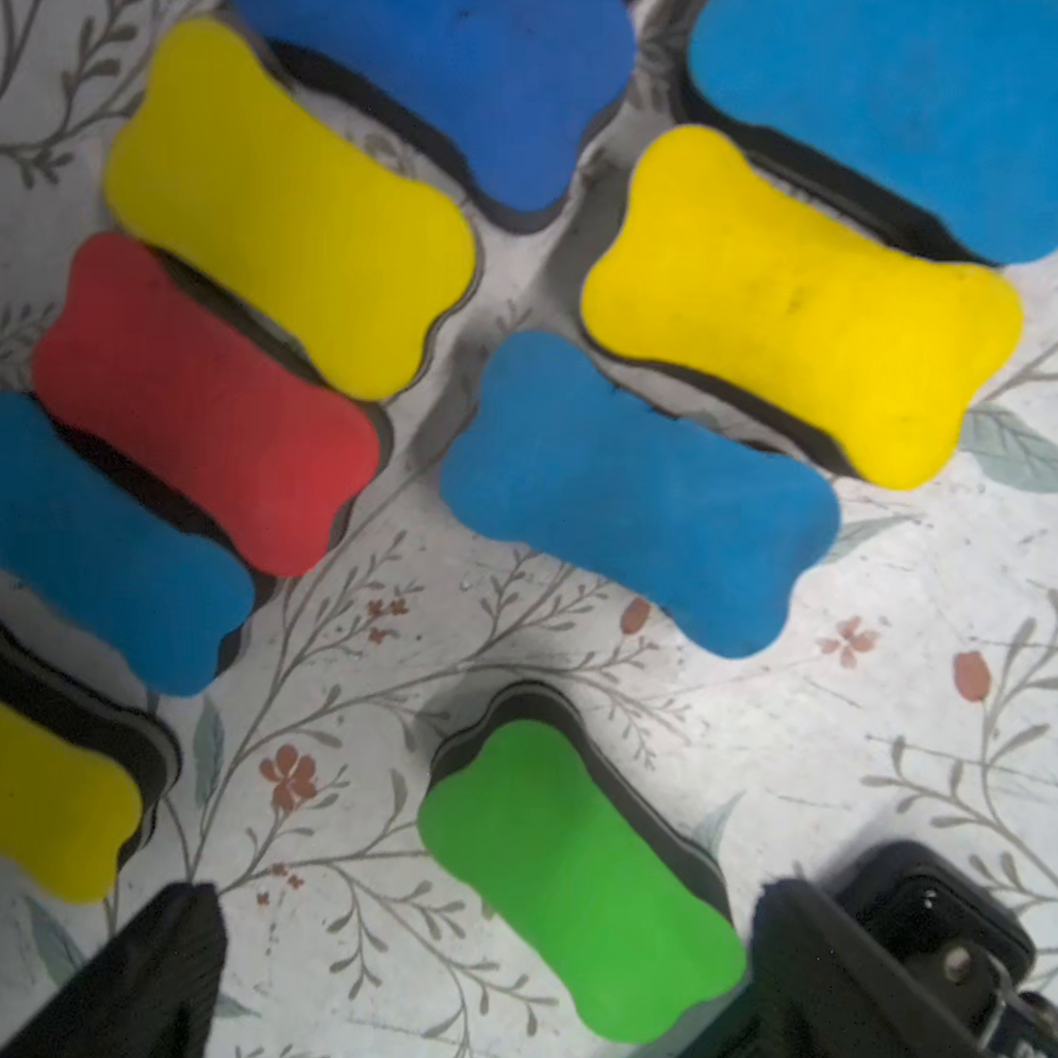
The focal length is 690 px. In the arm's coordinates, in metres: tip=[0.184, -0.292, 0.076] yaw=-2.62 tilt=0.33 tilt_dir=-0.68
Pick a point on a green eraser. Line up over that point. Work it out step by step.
Green eraser: at (534, 822)
Spot straight below the gripper: (505, 743)
Error right in the picture ~ 0.006 m
Error up in the picture ~ -0.016 m
Picture right, in the arm's axes = (cos(yaw), sin(yaw)) = (cos(-2.62), sin(-2.62)) = (-0.867, -0.498)
Picture up, in the arm's axes = (-sin(yaw), cos(yaw)) = (0.498, -0.867)
Move = error right * picture right + error up * picture up = 0.006 * (-0.867, -0.498) + (-0.016) * (0.498, -0.867) = (-0.013, 0.011) m
New position = tip + move = (0.184, -0.292) + (-0.013, 0.011) = (0.171, -0.281) m
Distance to move = sqrt((-0.013)**2 + 0.011**2) = 0.017 m
Lined up to begin with (within 0.02 m)? 0.017 < 0.02, so yes
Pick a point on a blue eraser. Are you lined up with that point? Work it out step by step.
Blue eraser: at (617, 487)
Spot straight below the gripper: (505, 743)
Error right in the picture ~ 0.021 m
Error up in the picture ~ 0.050 m
Picture right, in the arm's axes = (cos(yaw), sin(yaw)) = (cos(-2.62), sin(-2.62)) = (-0.867, -0.498)
Picture up, in the arm's axes = (-sin(yaw), cos(yaw)) = (0.498, -0.867)
Move = error right * picture right + error up * picture up = 0.021 * (-0.867, -0.498) + 0.050 * (0.498, -0.867) = (0.007, -0.054) m
New position = tip + move = (0.184, -0.292) + (0.007, -0.054) = (0.191, -0.346) m
Distance to move = sqrt(0.007**2 + (-0.054)**2) = 0.054 m
Lined up (within 0.02 m)? 0.054 >= 0.02, so no
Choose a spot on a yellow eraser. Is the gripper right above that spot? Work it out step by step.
Yellow eraser: at (740, 289)
Spot straight below the gripper: (505, 743)
Error right in the picture ~ 0.041 m
Error up in the picture ~ 0.083 m
Picture right, in the arm's axes = (cos(yaw), sin(yaw)) = (cos(-2.62), sin(-2.62)) = (-0.867, -0.498)
Picture up, in the arm's axes = (-sin(yaw), cos(yaw)) = (0.498, -0.867)
Move = error right * picture right + error up * picture up = 0.041 * (-0.867, -0.498) + 0.083 * (0.498, -0.867) = (0.006, -0.092) m
New position = tip + move = (0.184, -0.292) + (0.006, -0.092) = (0.190, -0.384) m
Distance to move = sqrt(0.006**2 + (-0.092)**2) = 0.092 m
Lined up (within 0.02 m)? 0.092 >= 0.02, so no
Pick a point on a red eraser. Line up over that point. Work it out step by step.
Red eraser: at (260, 443)
Spot straight below the gripper: (505, 743)
Error right in the picture ~ -0.047 m
Error up in the picture ~ 0.058 m
Picture right, in the arm's axes = (cos(yaw), sin(yaw)) = (cos(-2.62), sin(-2.62)) = (-0.867, -0.498)
Picture up, in the arm's axes = (-sin(yaw), cos(yaw)) = (0.498, -0.867)
Move = error right * picture right + error up * picture up = -0.047 * (-0.867, -0.498) + 0.058 * (0.498, -0.867) = (0.070, -0.027) m
New position = tip + move = (0.184, -0.292) + (0.070, -0.027) = (0.254, -0.319) m
Distance to move = sqrt(0.070**2 + (-0.027)**2) = 0.075 m
Lined up to begin with (within 0.02 m)? 0.075 >= 0.02, so no
